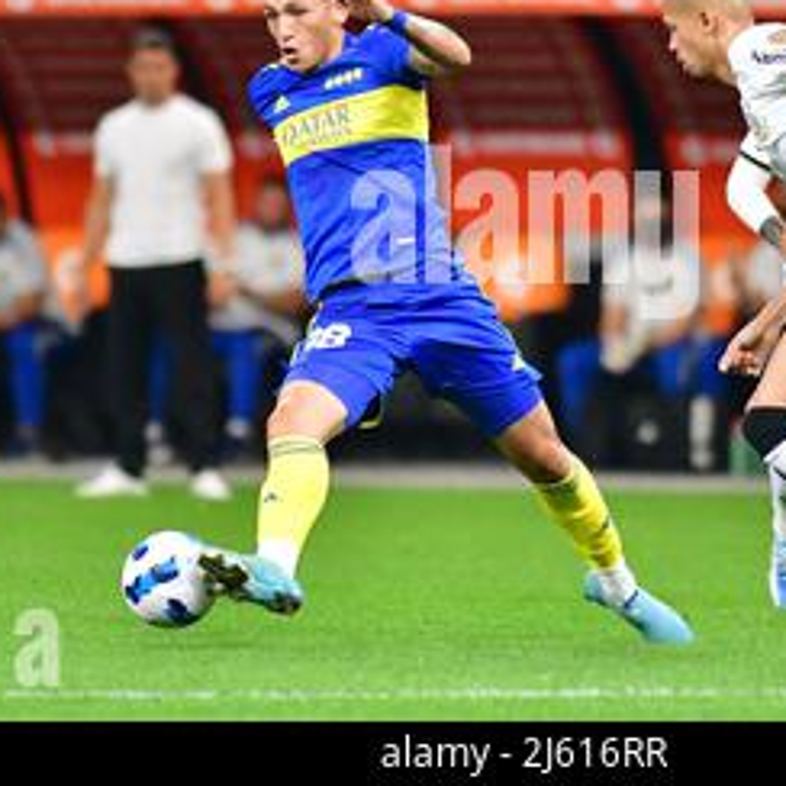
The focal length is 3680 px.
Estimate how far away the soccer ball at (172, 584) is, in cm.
1021.9
